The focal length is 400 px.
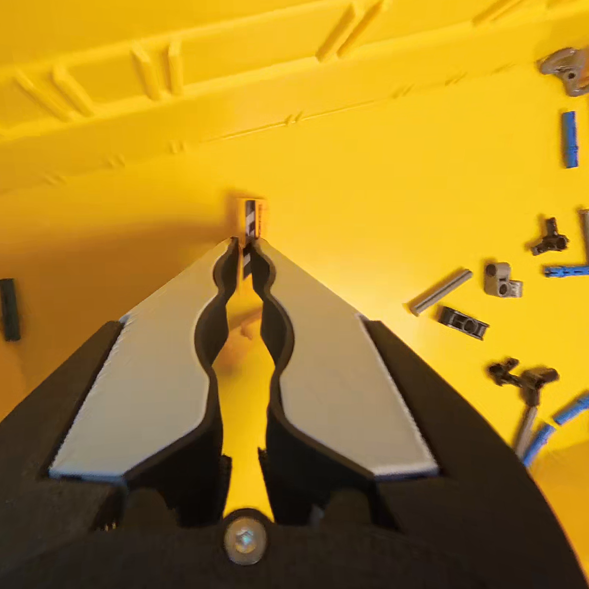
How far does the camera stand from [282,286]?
10.9 centimetres

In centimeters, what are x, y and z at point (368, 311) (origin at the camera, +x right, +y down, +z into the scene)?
(3.0, 0.7, 17.8)

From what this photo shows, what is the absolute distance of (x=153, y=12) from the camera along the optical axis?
66mm

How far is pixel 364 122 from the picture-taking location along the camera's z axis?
163 millimetres

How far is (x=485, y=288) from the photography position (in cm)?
18.9

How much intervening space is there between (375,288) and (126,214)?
108 mm

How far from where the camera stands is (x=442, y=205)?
7.02 inches

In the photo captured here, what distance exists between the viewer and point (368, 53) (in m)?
0.111

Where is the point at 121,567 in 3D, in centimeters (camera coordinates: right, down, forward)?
(-2.2, 3.3, 4.8)

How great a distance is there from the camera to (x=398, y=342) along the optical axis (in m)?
0.093

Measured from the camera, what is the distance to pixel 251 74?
0.335ft

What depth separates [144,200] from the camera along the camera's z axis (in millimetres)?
147

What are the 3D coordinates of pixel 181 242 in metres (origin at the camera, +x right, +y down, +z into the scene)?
(-0.046, -0.021, 0.153)
